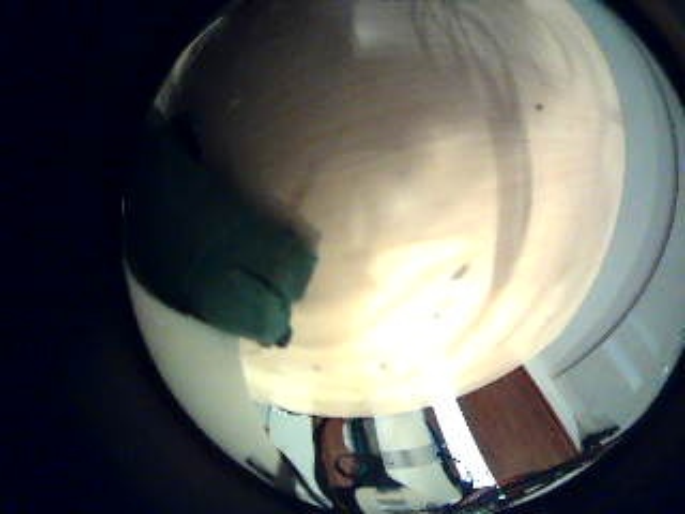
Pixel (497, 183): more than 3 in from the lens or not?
no

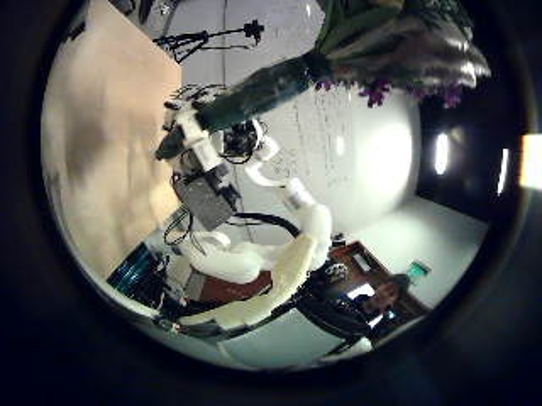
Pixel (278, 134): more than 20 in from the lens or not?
yes

